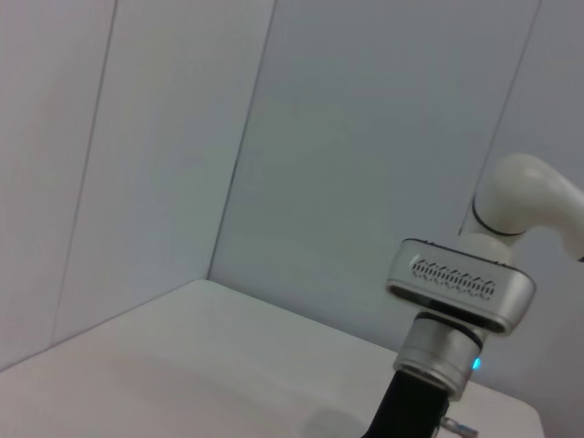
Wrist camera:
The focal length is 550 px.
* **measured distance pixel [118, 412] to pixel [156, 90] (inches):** 15
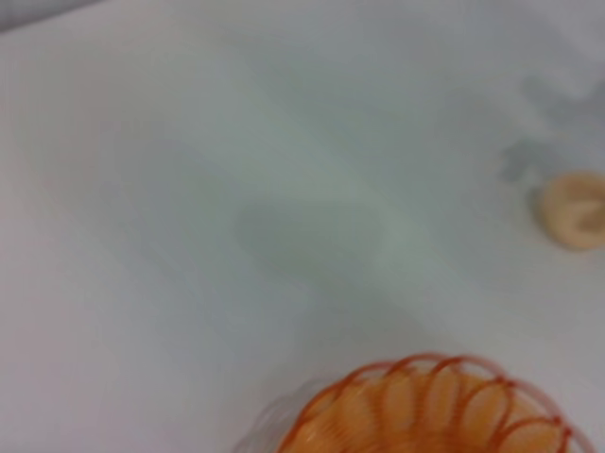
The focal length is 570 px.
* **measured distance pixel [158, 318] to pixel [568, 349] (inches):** 11
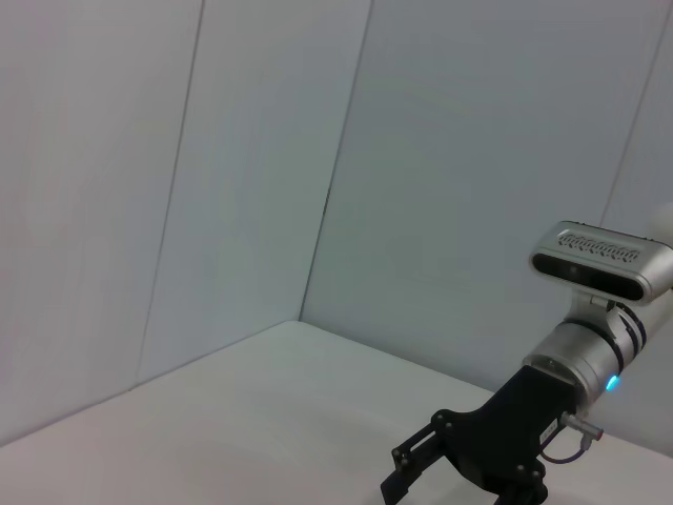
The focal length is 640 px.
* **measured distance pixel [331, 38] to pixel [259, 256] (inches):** 12
